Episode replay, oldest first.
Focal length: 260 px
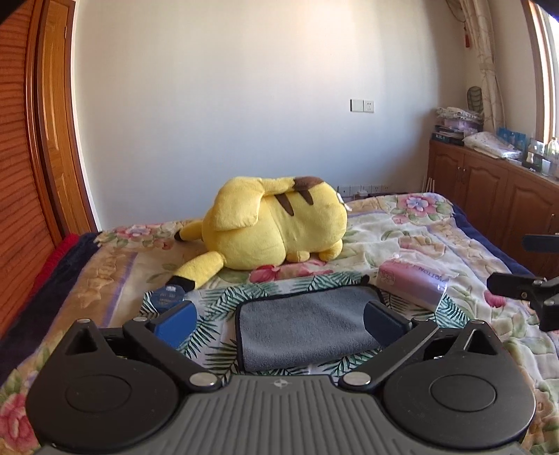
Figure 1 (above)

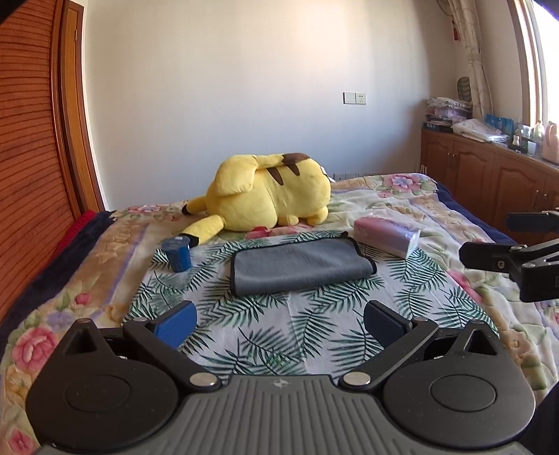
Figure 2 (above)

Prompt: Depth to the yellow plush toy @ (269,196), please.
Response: 75.4 cm

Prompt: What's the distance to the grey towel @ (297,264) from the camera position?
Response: 55.2 cm

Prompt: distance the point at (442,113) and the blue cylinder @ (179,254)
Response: 188.7 cm

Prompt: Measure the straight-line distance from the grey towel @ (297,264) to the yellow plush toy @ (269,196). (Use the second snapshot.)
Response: 28.1 cm

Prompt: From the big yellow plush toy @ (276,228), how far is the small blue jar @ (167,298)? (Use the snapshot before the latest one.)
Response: 31.3 cm

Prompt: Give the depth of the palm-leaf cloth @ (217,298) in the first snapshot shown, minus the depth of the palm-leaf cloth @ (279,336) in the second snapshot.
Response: 14.9 cm

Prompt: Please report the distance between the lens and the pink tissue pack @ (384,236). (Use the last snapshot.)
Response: 58.0 cm

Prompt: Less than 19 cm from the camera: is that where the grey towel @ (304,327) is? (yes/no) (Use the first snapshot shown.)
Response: no

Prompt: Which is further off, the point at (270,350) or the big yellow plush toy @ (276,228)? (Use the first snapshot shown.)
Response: the big yellow plush toy @ (276,228)

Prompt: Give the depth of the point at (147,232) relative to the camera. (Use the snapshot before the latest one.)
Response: 83.8 cm

